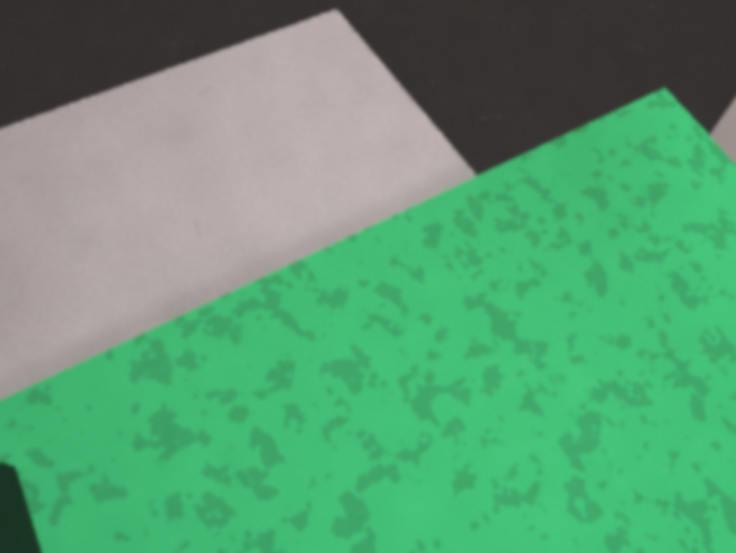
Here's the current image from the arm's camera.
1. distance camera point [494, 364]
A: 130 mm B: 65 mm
A
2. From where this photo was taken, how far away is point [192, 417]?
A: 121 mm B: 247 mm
A
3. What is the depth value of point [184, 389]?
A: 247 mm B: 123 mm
B
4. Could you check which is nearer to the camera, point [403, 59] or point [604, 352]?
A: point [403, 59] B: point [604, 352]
B
